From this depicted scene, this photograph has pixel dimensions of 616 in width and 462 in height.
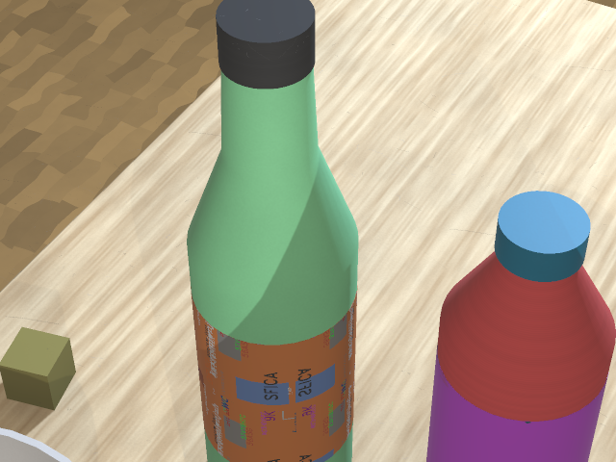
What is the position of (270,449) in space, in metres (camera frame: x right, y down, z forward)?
(-0.014, 0.082, 0.498)

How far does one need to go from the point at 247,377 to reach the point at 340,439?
6.1 centimetres

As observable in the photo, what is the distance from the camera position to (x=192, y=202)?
2.234 feet

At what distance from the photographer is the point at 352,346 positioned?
19.27 inches

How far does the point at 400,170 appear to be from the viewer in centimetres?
69.8

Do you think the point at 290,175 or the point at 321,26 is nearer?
the point at 290,175

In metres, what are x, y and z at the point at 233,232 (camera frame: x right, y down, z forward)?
(-0.024, 0.000, 0.435)

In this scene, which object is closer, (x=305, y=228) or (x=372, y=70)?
(x=305, y=228)

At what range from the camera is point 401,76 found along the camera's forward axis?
2.485ft

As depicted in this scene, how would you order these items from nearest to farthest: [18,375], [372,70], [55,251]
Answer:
[18,375], [55,251], [372,70]

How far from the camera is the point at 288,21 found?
15.59 inches

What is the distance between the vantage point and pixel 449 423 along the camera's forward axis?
1.573ft

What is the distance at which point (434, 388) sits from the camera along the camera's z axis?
0.489 meters

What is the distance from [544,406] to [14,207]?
1.388 m

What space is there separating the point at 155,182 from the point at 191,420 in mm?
159

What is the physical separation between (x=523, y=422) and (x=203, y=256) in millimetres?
123

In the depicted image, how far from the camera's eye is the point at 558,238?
0.427 m
